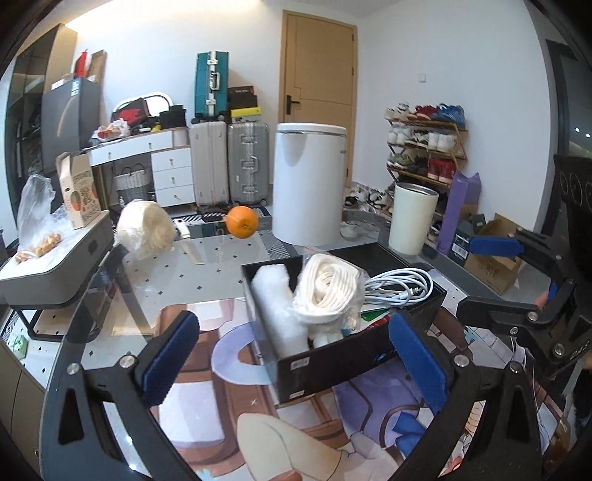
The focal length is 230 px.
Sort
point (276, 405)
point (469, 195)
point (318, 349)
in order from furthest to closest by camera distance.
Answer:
point (469, 195) > point (276, 405) > point (318, 349)

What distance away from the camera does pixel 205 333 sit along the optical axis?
227 mm

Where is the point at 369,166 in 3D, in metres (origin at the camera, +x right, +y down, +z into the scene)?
(0.824, -0.887, 2.331)

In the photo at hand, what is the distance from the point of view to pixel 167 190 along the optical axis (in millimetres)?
1646

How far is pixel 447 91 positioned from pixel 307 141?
1.748m

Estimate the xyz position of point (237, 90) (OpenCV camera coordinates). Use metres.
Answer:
(-0.500, -1.351, 1.590)

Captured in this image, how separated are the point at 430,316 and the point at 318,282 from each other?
124 millimetres

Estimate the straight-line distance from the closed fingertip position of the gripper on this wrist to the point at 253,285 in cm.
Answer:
6.8

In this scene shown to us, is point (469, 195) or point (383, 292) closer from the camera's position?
point (383, 292)

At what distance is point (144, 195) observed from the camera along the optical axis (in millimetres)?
1615

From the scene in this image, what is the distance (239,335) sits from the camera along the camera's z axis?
9.10 inches

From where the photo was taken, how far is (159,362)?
6.5 centimetres

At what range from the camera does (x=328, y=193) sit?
401 millimetres

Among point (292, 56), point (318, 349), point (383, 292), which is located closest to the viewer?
point (318, 349)

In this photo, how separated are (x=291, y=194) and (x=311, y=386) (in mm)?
317

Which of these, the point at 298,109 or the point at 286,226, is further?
the point at 298,109

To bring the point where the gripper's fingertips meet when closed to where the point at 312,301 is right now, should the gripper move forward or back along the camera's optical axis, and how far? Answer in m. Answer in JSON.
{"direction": "forward", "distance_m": 0.037}

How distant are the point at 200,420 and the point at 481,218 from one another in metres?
1.656

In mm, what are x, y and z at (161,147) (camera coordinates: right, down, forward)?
(-1055, -780, 1455)

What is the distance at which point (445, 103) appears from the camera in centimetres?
121.7

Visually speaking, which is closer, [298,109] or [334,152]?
[334,152]

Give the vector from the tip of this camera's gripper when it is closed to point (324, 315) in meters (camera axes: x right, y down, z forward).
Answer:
(0.021, 0.015, 0.026)

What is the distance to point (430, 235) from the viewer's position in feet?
4.856

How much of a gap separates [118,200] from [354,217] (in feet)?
6.952

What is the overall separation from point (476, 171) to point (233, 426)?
1819 mm

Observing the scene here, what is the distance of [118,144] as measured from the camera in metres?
1.281

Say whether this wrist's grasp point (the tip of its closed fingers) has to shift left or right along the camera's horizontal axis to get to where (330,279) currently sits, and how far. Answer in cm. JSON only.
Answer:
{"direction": "right", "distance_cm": 3.0}
